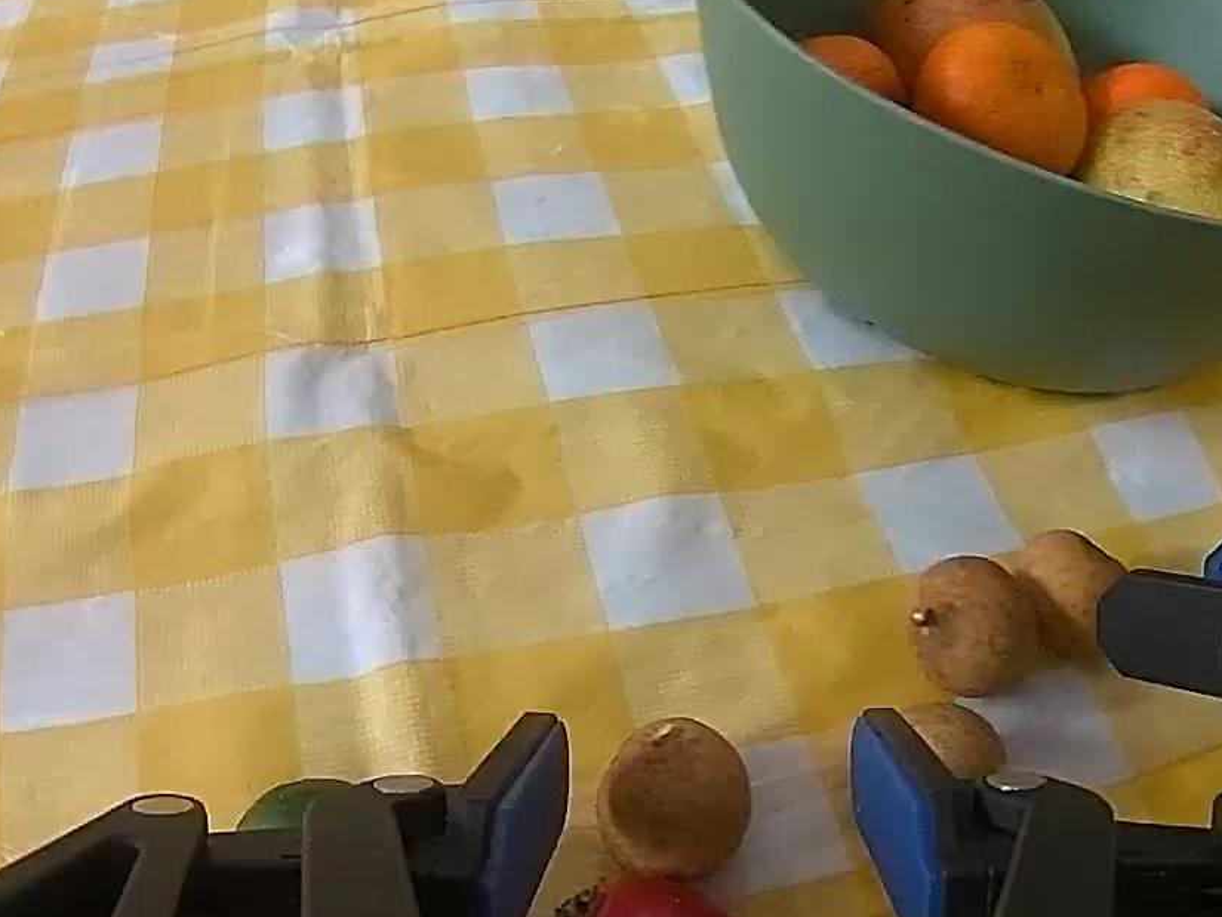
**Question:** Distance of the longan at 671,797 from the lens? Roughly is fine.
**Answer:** It's roughly 17 centimeters from the lens.

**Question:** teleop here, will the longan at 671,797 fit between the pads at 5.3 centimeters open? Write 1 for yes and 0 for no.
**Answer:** 1

